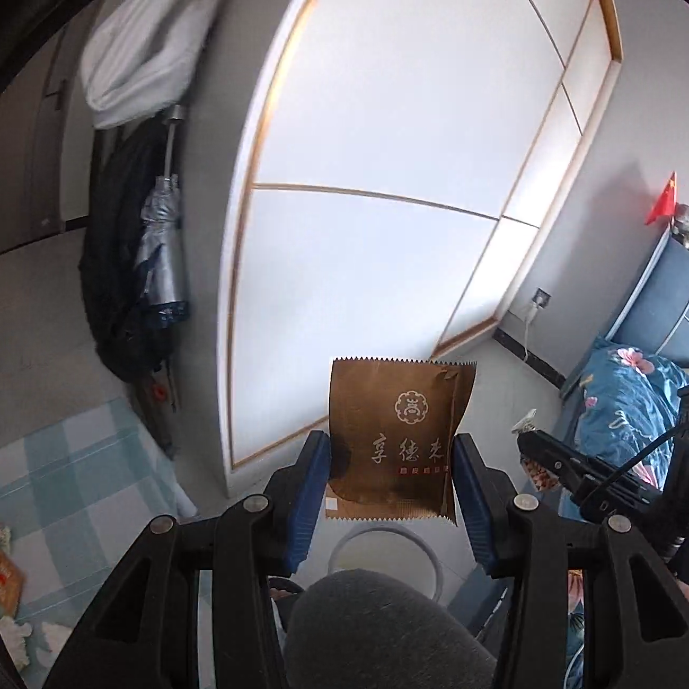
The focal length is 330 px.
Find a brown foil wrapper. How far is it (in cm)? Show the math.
Position in the image: (397, 440)
Edges: (395, 519), (403, 360)
Span in the image = sqrt((403 - 395)^2 + (519 - 360)^2) = 159 px
Physical span ≈ 6.1 cm
Depth = focal length * physical span / span in the image = 330 * 6.1 / 159 = 12.7 cm
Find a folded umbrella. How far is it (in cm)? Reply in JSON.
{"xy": [162, 254], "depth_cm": 35.8}
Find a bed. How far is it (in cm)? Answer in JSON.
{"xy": [638, 402], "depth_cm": 64.2}
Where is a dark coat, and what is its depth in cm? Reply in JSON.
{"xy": [118, 276], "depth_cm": 35.9}
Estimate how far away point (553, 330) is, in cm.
154.6
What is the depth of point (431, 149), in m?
0.46
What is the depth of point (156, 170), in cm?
32.3
